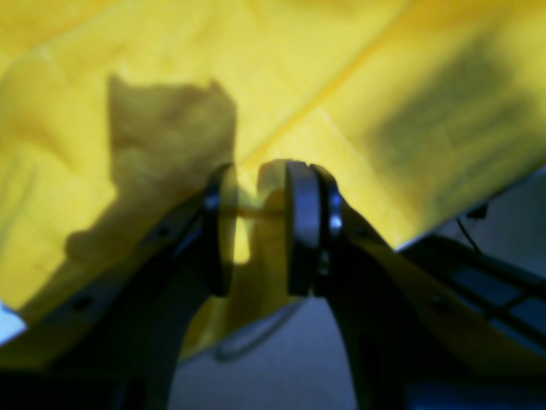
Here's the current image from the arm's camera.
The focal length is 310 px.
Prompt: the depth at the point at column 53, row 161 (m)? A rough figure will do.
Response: 0.12 m.

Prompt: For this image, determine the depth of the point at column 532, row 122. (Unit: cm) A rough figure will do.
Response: 13 cm.

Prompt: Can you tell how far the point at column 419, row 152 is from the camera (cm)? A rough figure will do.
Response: 13 cm.

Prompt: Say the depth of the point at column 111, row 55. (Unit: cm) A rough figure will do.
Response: 11 cm.

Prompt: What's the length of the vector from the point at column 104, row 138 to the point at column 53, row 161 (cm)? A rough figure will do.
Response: 2 cm.

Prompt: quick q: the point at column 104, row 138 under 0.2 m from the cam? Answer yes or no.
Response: Yes.

